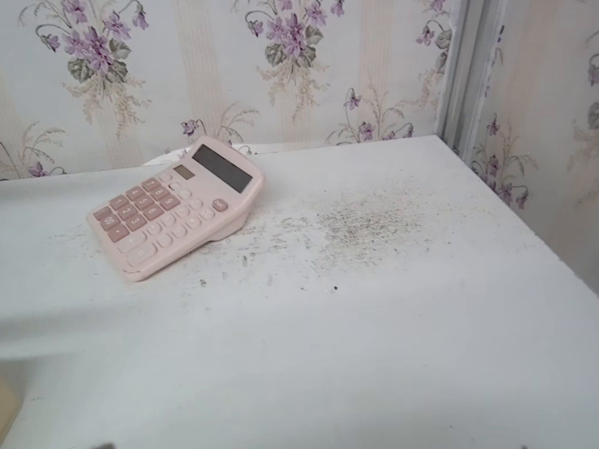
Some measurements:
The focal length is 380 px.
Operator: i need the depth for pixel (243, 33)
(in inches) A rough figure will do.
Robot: around 18 inches
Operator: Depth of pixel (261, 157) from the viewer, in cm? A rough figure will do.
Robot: around 48 centimetres
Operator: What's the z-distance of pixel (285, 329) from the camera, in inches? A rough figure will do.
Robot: around 10 inches
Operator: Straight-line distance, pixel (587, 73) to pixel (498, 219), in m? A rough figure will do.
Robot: around 0.14 metres
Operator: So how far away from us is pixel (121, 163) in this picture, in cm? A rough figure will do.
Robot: around 50 centimetres
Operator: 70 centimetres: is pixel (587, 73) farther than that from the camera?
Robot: no
